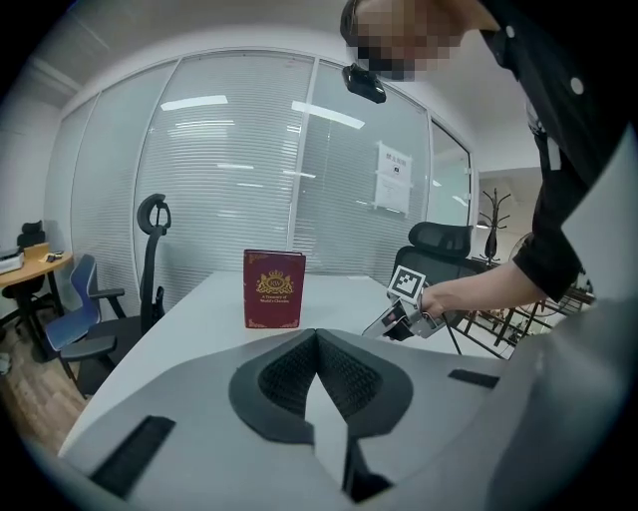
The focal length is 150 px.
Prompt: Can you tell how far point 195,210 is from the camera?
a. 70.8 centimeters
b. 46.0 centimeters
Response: a. 70.8 centimeters

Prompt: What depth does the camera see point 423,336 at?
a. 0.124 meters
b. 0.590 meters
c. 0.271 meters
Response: c. 0.271 meters

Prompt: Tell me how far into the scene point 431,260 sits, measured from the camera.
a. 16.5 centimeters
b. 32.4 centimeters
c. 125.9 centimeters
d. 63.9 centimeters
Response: d. 63.9 centimeters

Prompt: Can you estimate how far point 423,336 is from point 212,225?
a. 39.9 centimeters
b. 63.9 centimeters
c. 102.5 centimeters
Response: c. 102.5 centimeters

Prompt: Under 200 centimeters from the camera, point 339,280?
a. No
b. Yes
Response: b. Yes

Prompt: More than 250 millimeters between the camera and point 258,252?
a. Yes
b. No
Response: a. Yes

